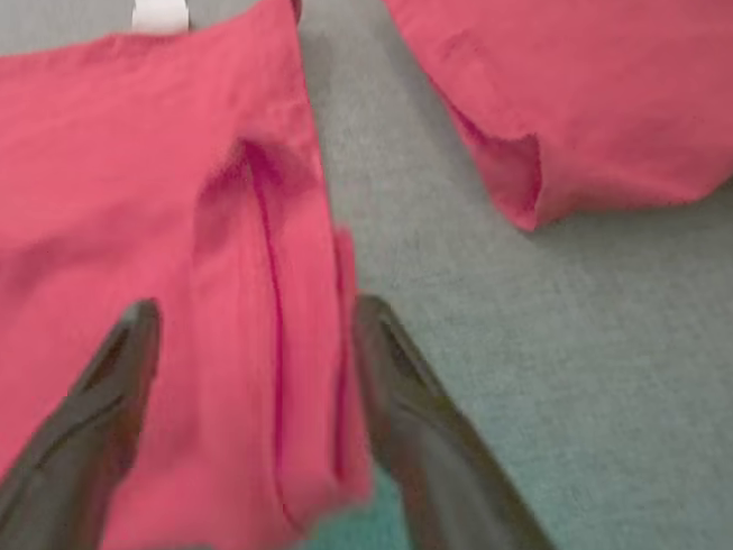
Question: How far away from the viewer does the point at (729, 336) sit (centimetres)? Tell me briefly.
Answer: The point at (729, 336) is at a depth of 17.2 centimetres.

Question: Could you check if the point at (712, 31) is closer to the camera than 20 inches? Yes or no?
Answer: yes

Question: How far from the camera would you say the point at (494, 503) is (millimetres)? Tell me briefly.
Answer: From where the picture was taken, the point at (494, 503) is about 72 millimetres away.

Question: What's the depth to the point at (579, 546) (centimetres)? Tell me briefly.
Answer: Relative to the camera, the point at (579, 546) sits at a depth of 14.2 centimetres.

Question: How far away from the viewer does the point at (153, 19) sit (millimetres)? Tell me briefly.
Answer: The z-distance from the camera to the point at (153, 19) is 255 millimetres.

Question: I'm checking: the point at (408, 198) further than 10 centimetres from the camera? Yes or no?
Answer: yes

